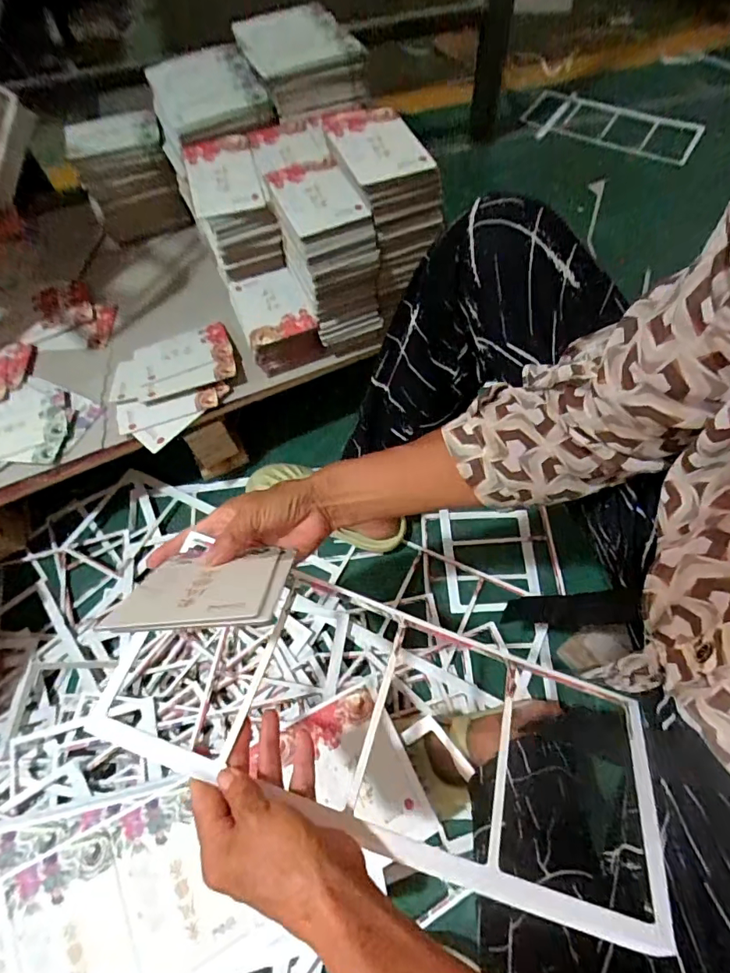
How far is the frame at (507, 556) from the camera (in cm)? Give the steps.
Endpoints: (489, 511), (489, 613)
Physical size ~ 14.8 cm
Size in the image = 613 - 511 = 102 px
Focal length ~ 480 px
Distance from the camera = focal length * physical size / size in the image = 480 * 14.8 / 102 = 69.6 cm
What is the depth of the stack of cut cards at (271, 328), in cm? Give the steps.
Endpoints: (260, 275), (295, 368)
Physical size ~ 14.2 cm
Size in the image = sqrt((295 - 260)**2 + (368 - 275)**2) = 99 px
Distance from the camera = focal length * physical size / size in the image = 480 * 14.2 / 99 = 68.8 cm
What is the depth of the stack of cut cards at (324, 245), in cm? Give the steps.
Endpoints: (310, 163), (358, 348)
Physical size ~ 25.6 cm
Size in the image = sqrt((358 - 310)**2 + (348 - 163)**2) = 191 px
Distance from the camera = focal length * physical size / size in the image = 480 * 25.6 / 191 = 64.3 cm
